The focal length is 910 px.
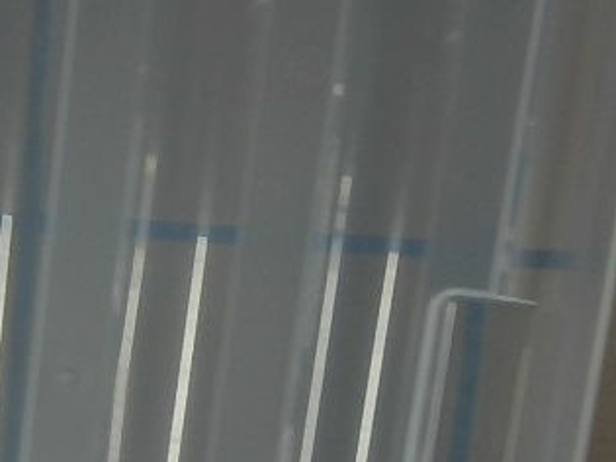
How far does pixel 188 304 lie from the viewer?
47.4cm

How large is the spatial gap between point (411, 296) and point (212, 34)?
0.17m

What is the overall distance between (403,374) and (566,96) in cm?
16.8

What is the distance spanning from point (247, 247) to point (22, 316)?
12.3 cm

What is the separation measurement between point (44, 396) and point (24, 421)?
1.7cm

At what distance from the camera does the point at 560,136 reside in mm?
485

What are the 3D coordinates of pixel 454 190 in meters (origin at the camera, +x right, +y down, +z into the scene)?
(0.077, -0.021, 0.482)

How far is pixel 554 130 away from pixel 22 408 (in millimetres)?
315

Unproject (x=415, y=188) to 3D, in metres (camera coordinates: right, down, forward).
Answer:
(0.056, -0.022, 0.480)

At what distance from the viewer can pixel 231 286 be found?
0.48 m

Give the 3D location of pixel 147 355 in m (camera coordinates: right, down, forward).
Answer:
(-0.085, 0.066, 0.475)

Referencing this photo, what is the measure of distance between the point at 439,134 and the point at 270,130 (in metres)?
0.09

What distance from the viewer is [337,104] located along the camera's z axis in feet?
1.55

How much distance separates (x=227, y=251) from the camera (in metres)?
0.47

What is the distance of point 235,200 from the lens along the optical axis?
0.47 metres

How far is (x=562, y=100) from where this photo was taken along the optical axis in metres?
0.48

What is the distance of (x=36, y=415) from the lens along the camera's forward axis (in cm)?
47.2

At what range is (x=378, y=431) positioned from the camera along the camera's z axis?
490 millimetres
